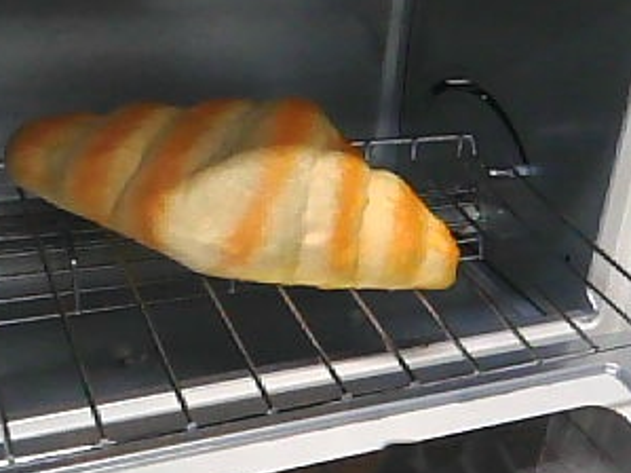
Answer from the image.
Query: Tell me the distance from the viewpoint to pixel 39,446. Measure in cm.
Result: 33 cm
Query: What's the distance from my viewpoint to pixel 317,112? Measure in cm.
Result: 36 cm
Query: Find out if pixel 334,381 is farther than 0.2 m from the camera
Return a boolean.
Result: True
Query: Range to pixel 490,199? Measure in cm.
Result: 48 cm
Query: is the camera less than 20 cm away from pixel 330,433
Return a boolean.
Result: False
